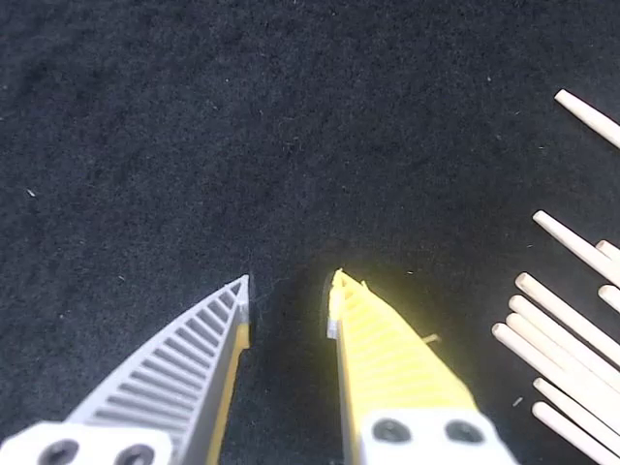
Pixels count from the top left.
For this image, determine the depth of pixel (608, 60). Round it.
0.17 m

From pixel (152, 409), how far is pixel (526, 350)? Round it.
0.13 m

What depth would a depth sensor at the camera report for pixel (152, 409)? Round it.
0.08 m

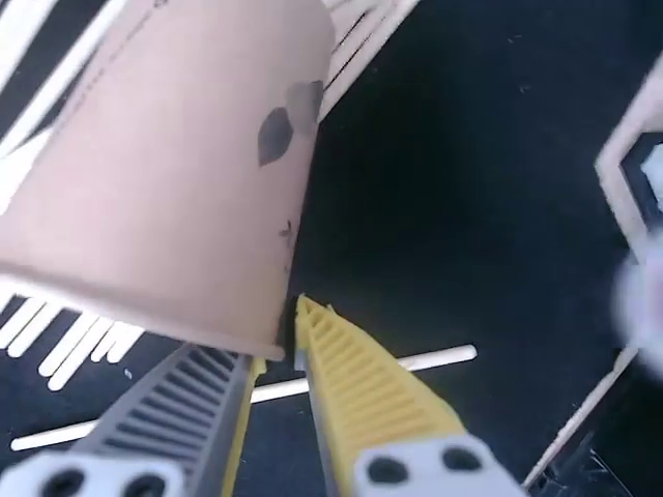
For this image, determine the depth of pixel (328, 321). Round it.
0.15 m

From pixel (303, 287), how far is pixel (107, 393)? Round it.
0.10 m

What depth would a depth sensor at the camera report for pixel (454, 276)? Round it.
0.19 m

